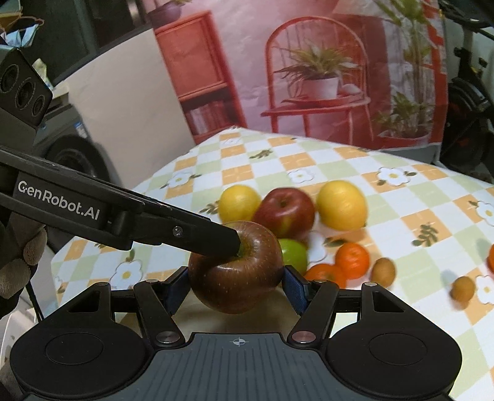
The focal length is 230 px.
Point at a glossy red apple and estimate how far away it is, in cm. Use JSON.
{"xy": [228, 286], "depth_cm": 11.5}
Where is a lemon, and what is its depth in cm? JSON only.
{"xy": [340, 202], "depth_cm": 22.5}
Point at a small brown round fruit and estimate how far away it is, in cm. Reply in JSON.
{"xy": [383, 273], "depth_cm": 17.2}
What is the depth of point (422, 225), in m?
0.215
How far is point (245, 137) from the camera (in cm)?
54.5
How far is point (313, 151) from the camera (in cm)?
41.3
